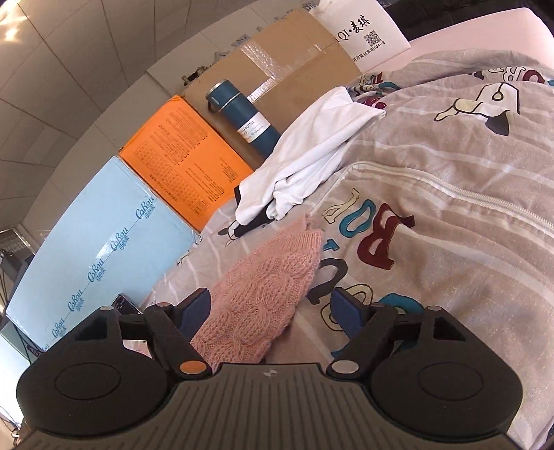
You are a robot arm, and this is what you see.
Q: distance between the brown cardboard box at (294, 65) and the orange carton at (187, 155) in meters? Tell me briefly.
Just about 0.345 m.
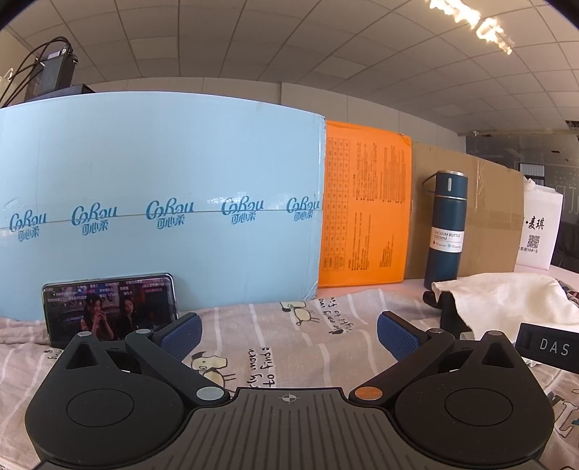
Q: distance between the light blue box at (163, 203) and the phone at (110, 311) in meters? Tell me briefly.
Just about 0.130 m.
